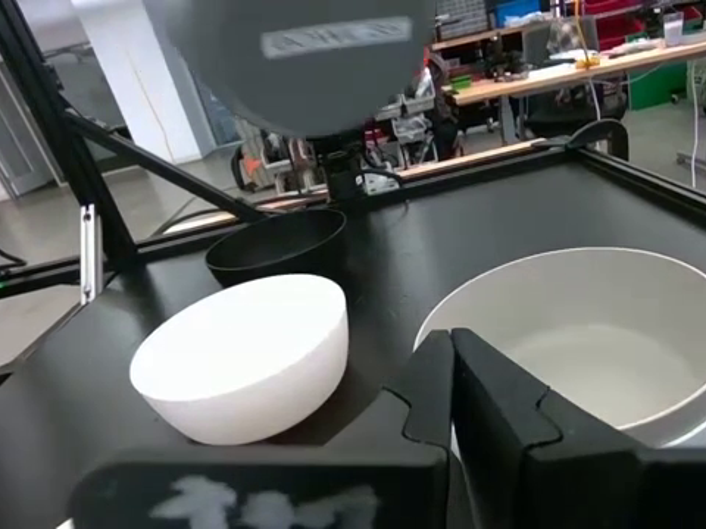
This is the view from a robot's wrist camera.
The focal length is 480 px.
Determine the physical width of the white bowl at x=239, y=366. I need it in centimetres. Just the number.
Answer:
13.1
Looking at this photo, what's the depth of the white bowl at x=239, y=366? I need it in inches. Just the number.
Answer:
15.3
